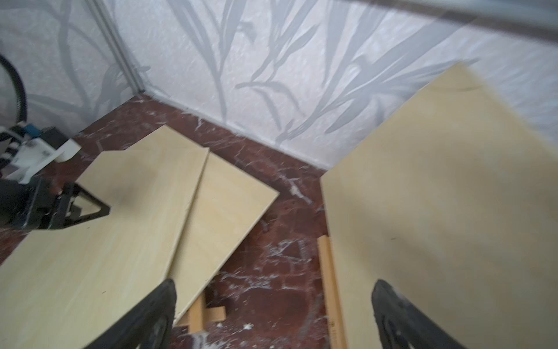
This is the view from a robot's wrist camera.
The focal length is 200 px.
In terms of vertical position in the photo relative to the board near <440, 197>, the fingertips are further down.
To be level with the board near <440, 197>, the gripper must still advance 146 mm.
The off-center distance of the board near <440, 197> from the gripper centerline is 207 mm right.
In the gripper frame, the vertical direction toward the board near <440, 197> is down.
